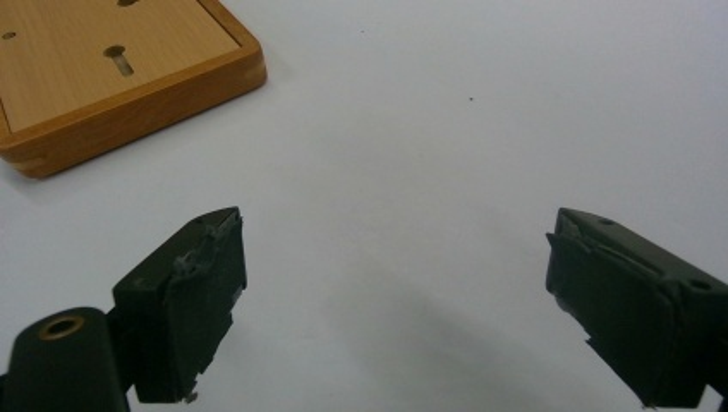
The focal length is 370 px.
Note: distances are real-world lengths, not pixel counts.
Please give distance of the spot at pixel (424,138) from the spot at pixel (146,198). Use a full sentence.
The segment joining the spot at pixel (424,138) and the spot at pixel (146,198) has a length of 129 millimetres.
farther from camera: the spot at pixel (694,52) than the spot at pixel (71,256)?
yes
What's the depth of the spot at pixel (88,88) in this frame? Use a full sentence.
From the lens, the spot at pixel (88,88) is about 167 millimetres away.
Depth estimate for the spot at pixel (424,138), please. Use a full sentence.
The spot at pixel (424,138) has a depth from the camera of 182 millimetres.
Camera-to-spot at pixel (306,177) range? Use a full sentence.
The range from the camera to the spot at pixel (306,177) is 167 millimetres.
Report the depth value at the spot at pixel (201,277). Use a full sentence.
From where the picture was taken, the spot at pixel (201,277) is about 73 millimetres away.
